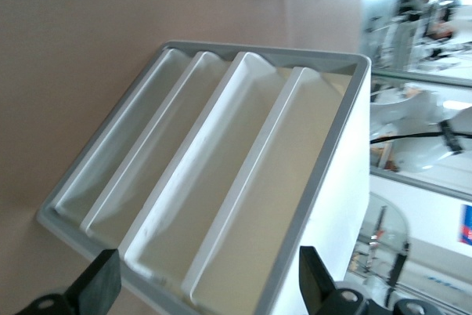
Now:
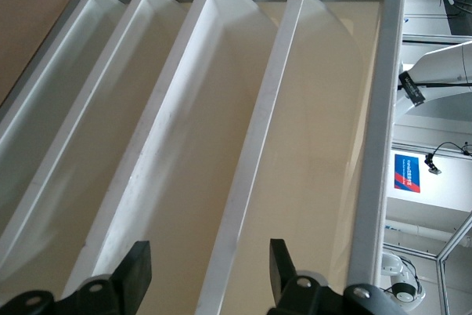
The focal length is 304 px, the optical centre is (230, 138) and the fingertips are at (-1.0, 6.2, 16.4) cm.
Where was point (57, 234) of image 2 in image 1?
[124, 207]
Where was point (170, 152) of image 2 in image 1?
[201, 162]
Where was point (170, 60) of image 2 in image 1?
[208, 104]
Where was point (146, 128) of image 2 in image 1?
[187, 145]
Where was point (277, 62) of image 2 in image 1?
[275, 113]
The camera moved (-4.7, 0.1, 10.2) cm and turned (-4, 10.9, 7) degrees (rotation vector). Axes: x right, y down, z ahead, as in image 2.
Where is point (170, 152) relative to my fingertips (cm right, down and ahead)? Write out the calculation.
Match in image 1: (201, 162)
Lens distortion: small
With the camera's turn undone = (201, 162) rotated by (4, -10.9, -7) degrees = (143, 148)
Disparity in x = 143 - 170 = -27 px
Pixels from centre = 143 - 230 = -87 px
Depth = (focal length · move right - pixels from centre · move ahead) / disparity = (304 · (-4.7) - (-87) · 10.2) / (-27) = (-1428.8 - (-887.4)) / (-27) = -541.4 / (-27) = 20.1 cm
Right of the camera = (x - centre x) · depth / focal length = (170 - 230) · 20.1 / 304 = -4.0 cm
Down from the camera = (y - centre y) · depth / focal length = (152 - 138) · 20.1 / 304 = 0.9 cm
Offset = (right, down, depth) - fingertips = (-4.0, 0.9, 20.1) - (-1.0, 6.2, 16.4) = (-3.0, -5.3, 3.7) cm
Is that point where the fingertips would close? no
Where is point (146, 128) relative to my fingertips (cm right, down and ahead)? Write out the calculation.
Match in image 1: (187, 145)
Lens distortion: small
With the camera's turn undone = (187, 145) rotated by (4, -10.9, -7) degrees = (126, 133)
Disparity in x = 126 - 146 = -20 px
Pixels from centre = 126 - 230 = -104 px
Depth = (focal length · move right - pixels from centre · move ahead) / disparity = (304 · (-4.7) - (-104) · 10.2) / (-20) = (-1428.8 - (-1060.8)) / (-20) = -368 / (-20) = 18.4 cm
Right of the camera = (x - centre x) · depth / focal length = (146 - 230) · 18.4 / 304 = -5.1 cm
Down from the camera = (y - centre y) · depth / focal length = (128 - 138) · 18.4 / 304 = -0.6 cm
Offset = (right, down, depth) - fingertips = (-5.1, -0.6, 18.4) - (-1.0, 6.2, 16.4) = (-4.1, -6.8, 2.0) cm
Is that point where the fingertips would close? no
